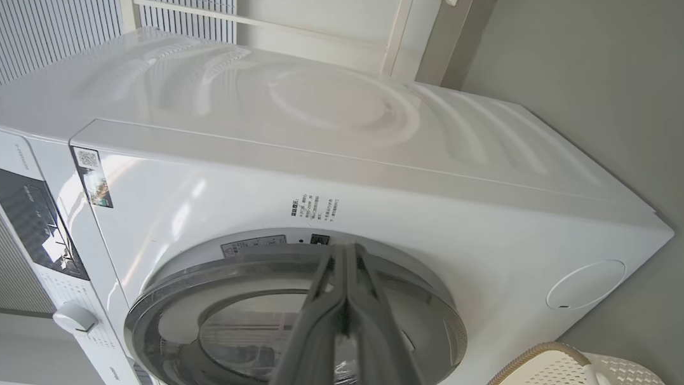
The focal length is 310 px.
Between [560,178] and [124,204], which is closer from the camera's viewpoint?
[124,204]

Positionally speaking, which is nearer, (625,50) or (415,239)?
(415,239)

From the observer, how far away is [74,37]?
984 mm

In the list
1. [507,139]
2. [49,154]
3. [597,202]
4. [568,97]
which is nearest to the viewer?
[49,154]

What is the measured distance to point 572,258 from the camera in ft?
1.246

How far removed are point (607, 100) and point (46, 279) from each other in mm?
870

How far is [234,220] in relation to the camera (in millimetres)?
310

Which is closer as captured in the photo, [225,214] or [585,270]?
[225,214]

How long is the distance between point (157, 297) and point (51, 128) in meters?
0.190

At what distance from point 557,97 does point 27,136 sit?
80.5 cm

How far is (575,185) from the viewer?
37.1cm

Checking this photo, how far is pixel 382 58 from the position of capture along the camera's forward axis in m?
1.066

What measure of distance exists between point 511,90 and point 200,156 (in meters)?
0.764

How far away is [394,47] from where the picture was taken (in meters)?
0.986

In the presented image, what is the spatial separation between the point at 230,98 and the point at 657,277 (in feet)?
1.994

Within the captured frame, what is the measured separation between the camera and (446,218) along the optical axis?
32.6cm

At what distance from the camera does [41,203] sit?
298mm

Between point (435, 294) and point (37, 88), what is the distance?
486mm

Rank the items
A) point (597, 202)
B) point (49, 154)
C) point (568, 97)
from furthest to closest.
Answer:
1. point (568, 97)
2. point (597, 202)
3. point (49, 154)

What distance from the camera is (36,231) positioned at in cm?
32.3

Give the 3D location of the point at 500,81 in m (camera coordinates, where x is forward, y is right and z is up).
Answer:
(0.825, 0.412, 0.287)

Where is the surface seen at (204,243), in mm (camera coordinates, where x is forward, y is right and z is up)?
(327, -147, -55)

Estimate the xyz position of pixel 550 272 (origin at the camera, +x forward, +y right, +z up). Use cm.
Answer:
(39.2, 26.2, -10.2)
